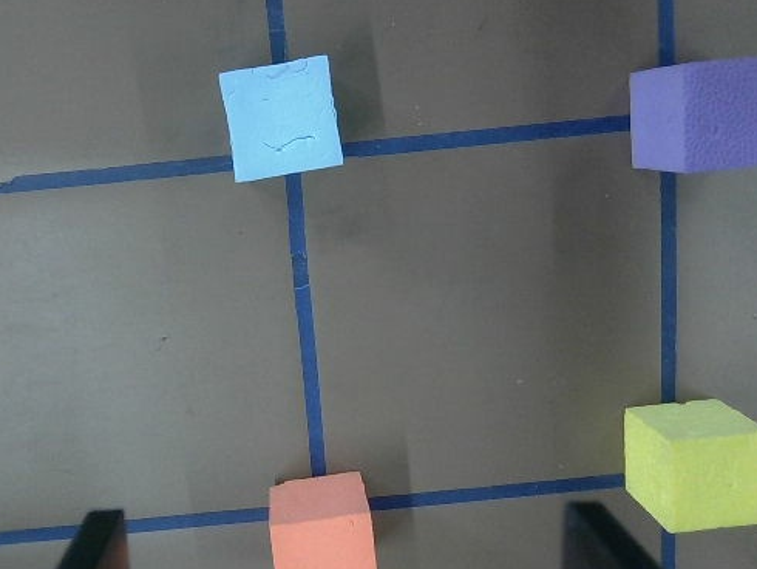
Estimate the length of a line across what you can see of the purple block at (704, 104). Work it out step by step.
Actual span ≈ 5.7 cm
Edges: (701, 63), (710, 169)
Apparent span = √((710 - 701)² + (169 - 63)²) = 106 px
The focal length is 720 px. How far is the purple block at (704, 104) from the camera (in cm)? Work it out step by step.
Distance = focal length · actual span / apparent span = 720 · 5.7 / 106 = 38.7 cm
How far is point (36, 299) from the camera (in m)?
0.47
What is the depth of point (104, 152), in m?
0.45
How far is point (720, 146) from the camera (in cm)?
38.8
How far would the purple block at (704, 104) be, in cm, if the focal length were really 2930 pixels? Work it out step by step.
Distance = focal length · actual span / apparent span = 2930 · 5.7 / 106 = 157.6 cm
